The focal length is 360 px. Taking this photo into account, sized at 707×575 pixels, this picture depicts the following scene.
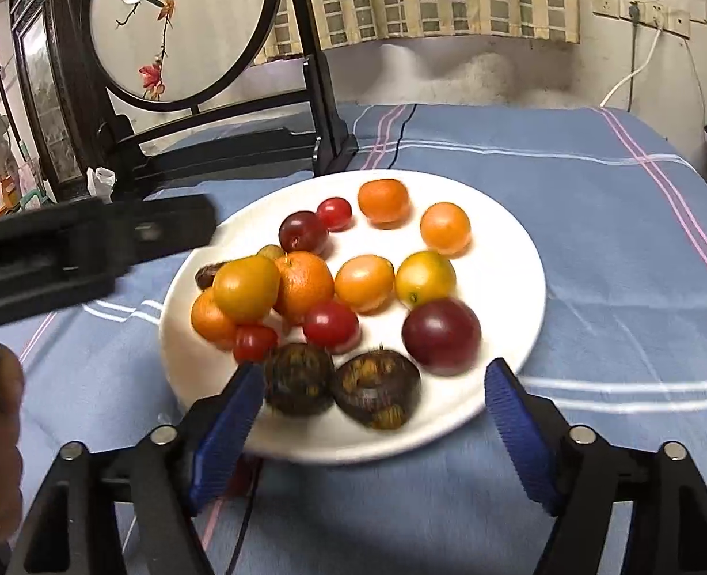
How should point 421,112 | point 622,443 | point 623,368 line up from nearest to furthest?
point 622,443
point 623,368
point 421,112

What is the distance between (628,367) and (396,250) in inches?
7.37

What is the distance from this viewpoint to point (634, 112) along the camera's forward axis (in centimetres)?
68.2

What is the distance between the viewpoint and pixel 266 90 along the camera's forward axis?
3.323 ft

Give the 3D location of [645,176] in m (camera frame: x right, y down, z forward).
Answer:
(0.323, -0.120, 0.280)

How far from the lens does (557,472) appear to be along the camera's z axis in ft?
0.209

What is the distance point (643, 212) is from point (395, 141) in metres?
0.313

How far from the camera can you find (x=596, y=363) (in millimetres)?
171

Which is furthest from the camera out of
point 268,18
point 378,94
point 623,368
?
point 378,94

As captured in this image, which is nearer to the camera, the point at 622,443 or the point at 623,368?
the point at 622,443

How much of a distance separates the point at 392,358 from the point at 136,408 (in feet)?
0.607

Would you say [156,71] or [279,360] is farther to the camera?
[156,71]

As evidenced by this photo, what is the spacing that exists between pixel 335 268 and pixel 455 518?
19.2 cm

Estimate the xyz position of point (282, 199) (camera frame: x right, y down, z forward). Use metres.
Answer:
(-0.065, -0.080, 0.314)

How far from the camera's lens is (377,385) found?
0.159 m

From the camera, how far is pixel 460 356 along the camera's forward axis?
6.57 inches

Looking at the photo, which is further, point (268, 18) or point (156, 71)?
point (156, 71)

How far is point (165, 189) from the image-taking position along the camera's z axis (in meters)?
0.478

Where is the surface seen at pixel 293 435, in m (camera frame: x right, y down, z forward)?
(-0.031, 0.074, 0.166)

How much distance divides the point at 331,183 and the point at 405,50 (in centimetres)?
79.1

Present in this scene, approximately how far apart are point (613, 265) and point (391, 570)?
0.252 m

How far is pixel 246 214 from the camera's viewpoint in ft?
0.996

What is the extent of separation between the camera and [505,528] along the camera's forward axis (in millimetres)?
124
